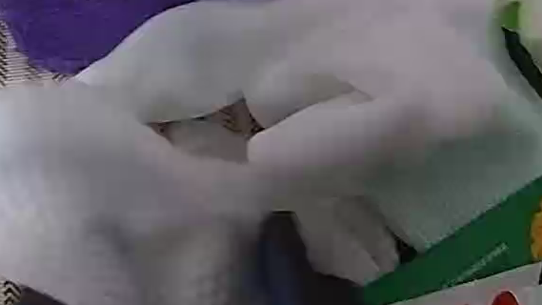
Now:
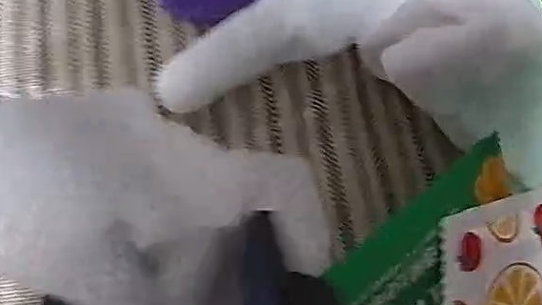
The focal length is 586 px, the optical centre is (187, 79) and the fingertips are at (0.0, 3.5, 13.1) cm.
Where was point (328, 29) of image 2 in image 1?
[208, 80]
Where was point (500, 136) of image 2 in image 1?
[431, 230]
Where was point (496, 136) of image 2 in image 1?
[426, 234]
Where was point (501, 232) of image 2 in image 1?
out of view
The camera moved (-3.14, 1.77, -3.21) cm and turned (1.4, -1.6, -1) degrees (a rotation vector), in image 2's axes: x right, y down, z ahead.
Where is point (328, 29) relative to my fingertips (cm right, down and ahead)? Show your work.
In image 1: (208, 80)
Lens distortion: small
Corrected for the turn = (208, 80) rotated by (-1.4, 1.6, 1) degrees = (224, 95)
Parallax in x = 224 − 328 = -104 px
Pixels from centre = 224 − 187 = 37 px
Depth = (focal length × move right − pixels from centre × move ahead) ÷ parallax = (586 × (-3.14) − 37 × (-3.21)) ÷ (-104) = (-1840.04 − (-118.77)) ÷ (-104) = -1721.27 ÷ (-104) = 16.6 cm
Right of the camera ≈ 4.1 cm
Down from the camera ≈ -1.5 cm
From the fingertips = (right, down, depth) − fingertips = (4.1, -1.5, 16.6) − (0.0, 3.5, 13.1) = (4.1, -5.0, 3.5) cm
Between the fingers? no
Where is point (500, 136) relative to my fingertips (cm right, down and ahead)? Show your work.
In image 1: (431, 230)
Lens distortion: noticeable, but triangulation still works here
Corrected for the turn = (431, 230) rotated by (-1.4, 1.6, 1) degrees = (449, 252)
Parallax in y = 252 − 136 = 116 px
Pixels from centre = 252 − 79 = 173 px
Depth = (focal length × move down − pixels from centre × move ahead) ÷ parallax = (586 × 1.77 − 173 × (-3.21)) ÷ 116 = (1037.22 − (-555.33)) ÷ 116 = 1592.55 ÷ 116 = 13.7 cm
Right of the camera ≈ 8.1 cm
Down from the camera ≈ 1.5 cm
From the fingertips = (right, down, depth) − fingertips = (8.1, 1.5, 13.7) − (0.0, 3.5, 13.1) = (8.1, -2.0, 0.6) cm
Between the fingers? no
